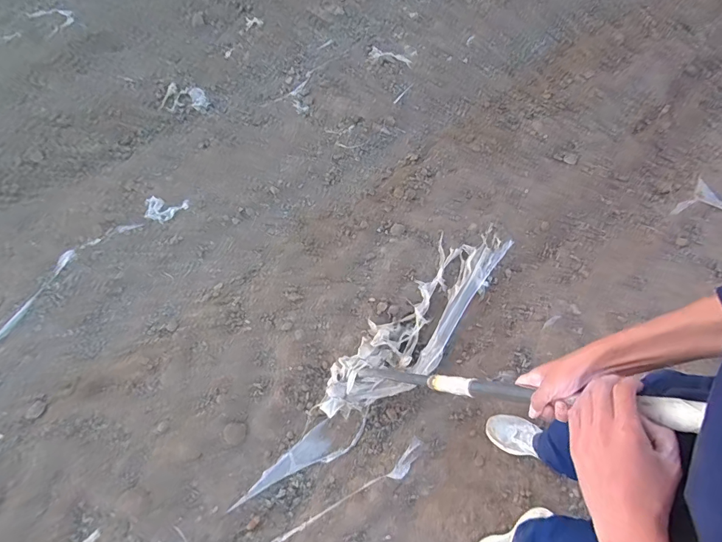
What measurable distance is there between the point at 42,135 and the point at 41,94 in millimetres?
304

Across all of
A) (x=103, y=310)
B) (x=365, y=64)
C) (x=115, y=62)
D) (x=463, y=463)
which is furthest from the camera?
(x=115, y=62)

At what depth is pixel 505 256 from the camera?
1427 millimetres

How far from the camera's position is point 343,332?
139.9 cm

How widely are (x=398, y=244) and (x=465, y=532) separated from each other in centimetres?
91.3

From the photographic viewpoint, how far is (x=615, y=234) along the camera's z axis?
1.39 m

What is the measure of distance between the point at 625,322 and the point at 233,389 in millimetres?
1264

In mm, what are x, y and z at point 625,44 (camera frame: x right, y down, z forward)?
(1117, -957, 1600)

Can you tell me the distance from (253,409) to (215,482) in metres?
0.22

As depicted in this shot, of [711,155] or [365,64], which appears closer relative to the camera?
[711,155]

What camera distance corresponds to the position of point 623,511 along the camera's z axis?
33.7 cm

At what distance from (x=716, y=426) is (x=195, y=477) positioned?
1348 mm

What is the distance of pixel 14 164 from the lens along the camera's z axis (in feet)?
6.46

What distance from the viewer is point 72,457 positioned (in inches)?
53.79

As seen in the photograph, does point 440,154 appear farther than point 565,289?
Yes

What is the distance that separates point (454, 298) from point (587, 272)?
46.2cm

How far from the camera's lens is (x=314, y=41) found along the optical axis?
209.1cm

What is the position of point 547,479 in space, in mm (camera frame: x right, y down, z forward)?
(512, 566, 1116)

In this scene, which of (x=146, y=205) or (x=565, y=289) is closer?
(x=565, y=289)

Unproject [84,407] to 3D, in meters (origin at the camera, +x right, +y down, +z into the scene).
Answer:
(-0.908, 0.448, 1.456)

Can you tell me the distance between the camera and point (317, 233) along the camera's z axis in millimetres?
1615

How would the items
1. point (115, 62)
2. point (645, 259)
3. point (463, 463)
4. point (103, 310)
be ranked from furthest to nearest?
1. point (115, 62)
2. point (103, 310)
3. point (645, 259)
4. point (463, 463)

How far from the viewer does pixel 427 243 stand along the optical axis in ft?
4.96
